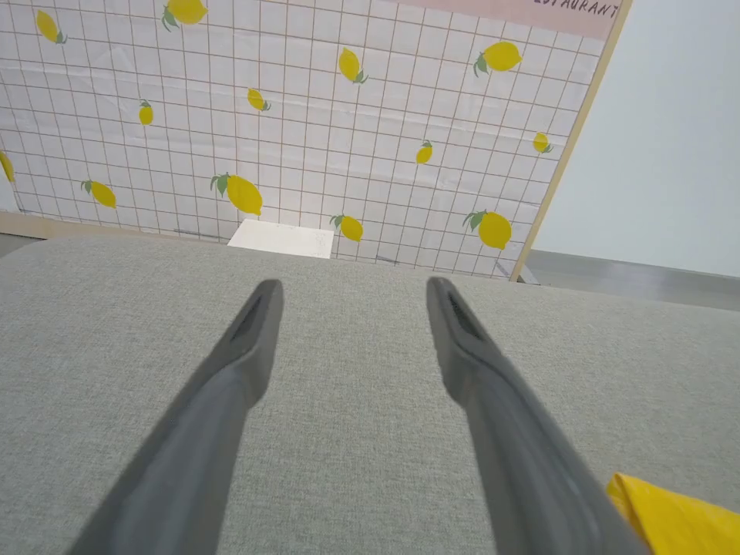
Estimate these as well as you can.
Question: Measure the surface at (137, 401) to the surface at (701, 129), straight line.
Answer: 131.4 centimetres.

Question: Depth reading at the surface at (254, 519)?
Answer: 17.5 centimetres.

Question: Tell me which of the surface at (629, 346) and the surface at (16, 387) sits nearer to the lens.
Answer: The surface at (16, 387).

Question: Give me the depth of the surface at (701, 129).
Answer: 97.2 centimetres.

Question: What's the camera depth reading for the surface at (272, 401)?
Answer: 23.0 centimetres.

